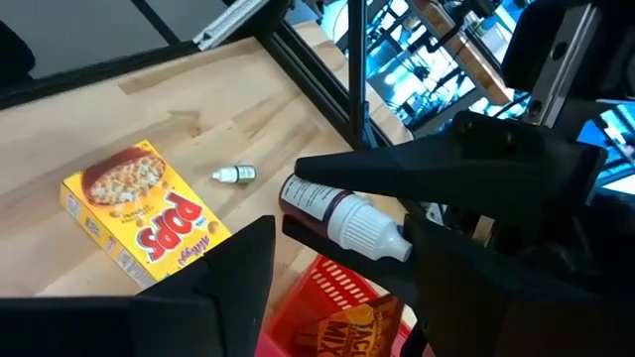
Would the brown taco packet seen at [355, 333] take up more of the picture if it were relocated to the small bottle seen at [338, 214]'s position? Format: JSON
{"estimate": "yes"}
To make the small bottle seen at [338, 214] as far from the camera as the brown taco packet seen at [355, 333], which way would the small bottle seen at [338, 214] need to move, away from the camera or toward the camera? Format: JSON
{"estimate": "away from the camera"}
